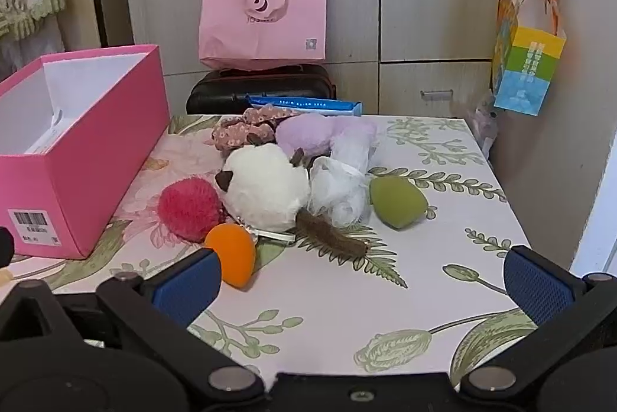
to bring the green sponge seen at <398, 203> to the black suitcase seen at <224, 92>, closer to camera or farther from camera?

farther

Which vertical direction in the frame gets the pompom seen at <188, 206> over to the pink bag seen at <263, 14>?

up

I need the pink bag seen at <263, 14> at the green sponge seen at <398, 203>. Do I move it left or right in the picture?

right

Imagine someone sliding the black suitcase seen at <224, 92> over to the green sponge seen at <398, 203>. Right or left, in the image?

right

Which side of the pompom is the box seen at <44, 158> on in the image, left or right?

left

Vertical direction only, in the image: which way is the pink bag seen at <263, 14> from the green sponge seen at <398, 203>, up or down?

up

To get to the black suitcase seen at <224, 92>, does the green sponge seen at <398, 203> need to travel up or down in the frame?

up

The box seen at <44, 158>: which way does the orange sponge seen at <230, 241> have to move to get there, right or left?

left

